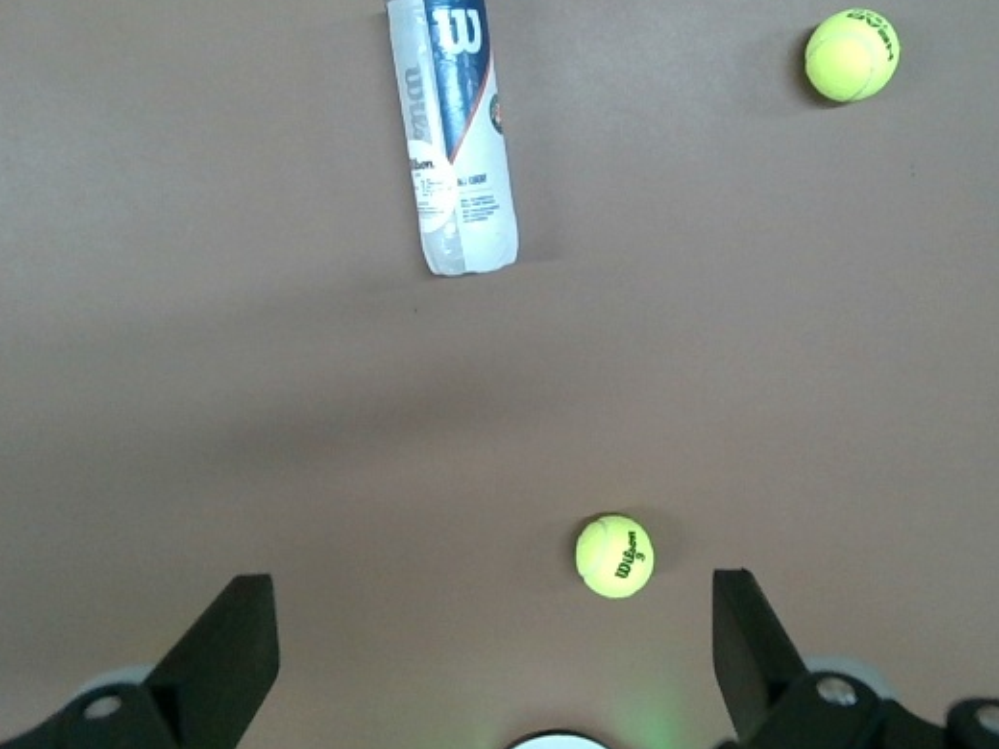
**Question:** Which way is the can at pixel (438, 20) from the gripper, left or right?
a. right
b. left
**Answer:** b

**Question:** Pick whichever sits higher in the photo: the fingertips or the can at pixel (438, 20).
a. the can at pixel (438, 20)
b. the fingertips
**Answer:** a

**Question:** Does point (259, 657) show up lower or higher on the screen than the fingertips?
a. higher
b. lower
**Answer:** b

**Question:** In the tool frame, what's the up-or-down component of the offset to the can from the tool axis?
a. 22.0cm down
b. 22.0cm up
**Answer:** b

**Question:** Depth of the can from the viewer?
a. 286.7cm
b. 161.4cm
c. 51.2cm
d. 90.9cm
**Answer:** c

